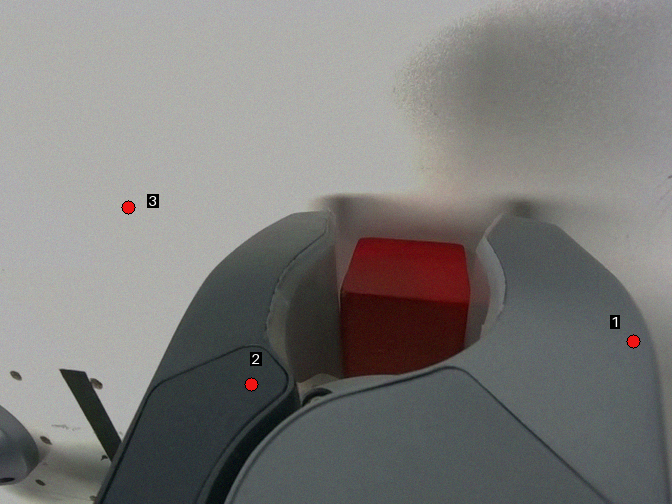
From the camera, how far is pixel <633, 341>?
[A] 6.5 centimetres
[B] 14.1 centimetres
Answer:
[A]
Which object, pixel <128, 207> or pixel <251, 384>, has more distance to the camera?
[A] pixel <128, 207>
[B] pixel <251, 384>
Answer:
[A]
